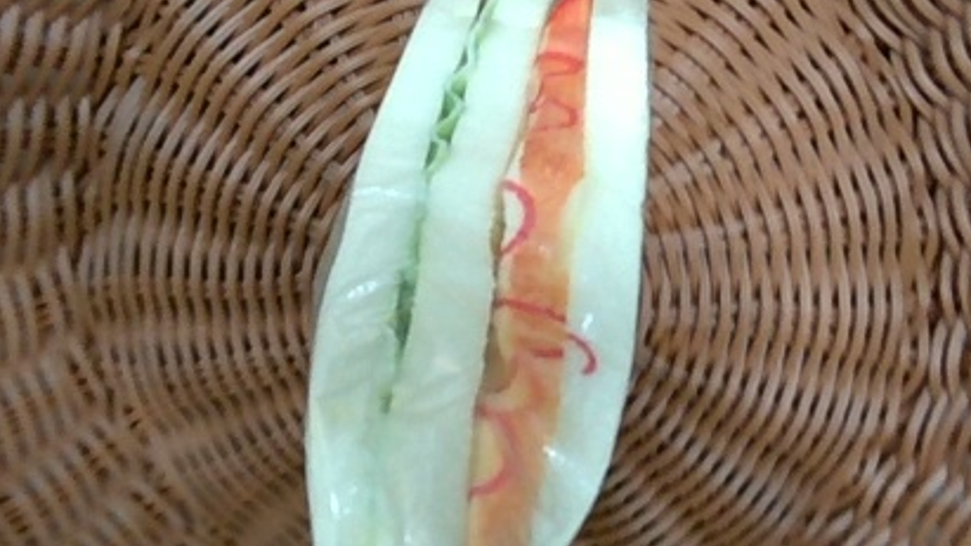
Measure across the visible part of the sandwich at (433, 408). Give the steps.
Physical span ≈ 4.8 cm
Edge pixels: (310, 400), (619, 422)
Span in pixels = √((619 − 310)² + (422 − 400)²) = 310 px
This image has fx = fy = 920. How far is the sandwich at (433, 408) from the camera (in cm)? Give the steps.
Depth = focal length × physical span / span in pixels = 920 × 4.8 / 310 = 14.2 cm
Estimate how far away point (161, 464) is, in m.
0.25
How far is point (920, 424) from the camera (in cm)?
23.2
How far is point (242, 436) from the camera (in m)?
0.24
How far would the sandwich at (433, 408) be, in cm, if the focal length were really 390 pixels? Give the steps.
Depth = focal length × physical span / span in pixels = 390 × 4.8 / 310 = 6.0 cm
